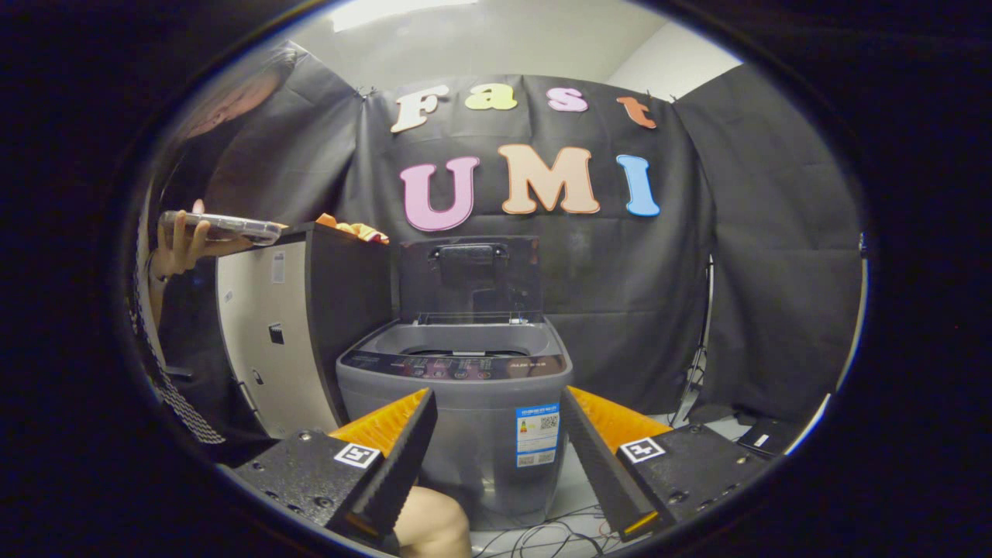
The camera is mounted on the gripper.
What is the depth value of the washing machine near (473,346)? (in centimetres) 56.6 centimetres
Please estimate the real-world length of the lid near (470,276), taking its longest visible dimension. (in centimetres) 34.0 centimetres
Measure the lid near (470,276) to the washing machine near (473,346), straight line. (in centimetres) 18.5 centimetres
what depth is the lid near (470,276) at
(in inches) 23.0 inches
